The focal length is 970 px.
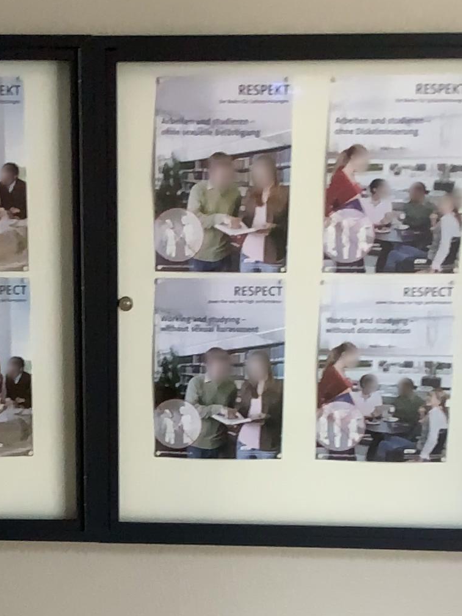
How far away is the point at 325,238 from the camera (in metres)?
2.20

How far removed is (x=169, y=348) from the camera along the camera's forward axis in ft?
7.27

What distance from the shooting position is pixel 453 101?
2.17 metres

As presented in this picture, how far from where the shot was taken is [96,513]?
7.36ft

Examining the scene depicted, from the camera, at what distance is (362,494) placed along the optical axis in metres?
2.26

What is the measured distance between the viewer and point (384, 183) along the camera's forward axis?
7.20 ft

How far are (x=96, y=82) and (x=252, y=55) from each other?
34 cm

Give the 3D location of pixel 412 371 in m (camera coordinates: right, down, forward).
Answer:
(0.41, 0.14, 2.24)

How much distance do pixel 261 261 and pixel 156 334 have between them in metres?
0.29

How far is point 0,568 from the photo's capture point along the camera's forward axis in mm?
2268

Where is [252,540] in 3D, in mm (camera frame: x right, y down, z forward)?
(51, 549, 2269)

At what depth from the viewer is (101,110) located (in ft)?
7.02

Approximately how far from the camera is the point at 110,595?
2.28 meters

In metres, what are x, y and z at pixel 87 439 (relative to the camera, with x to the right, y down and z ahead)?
(-0.33, 0.31, 2.23)
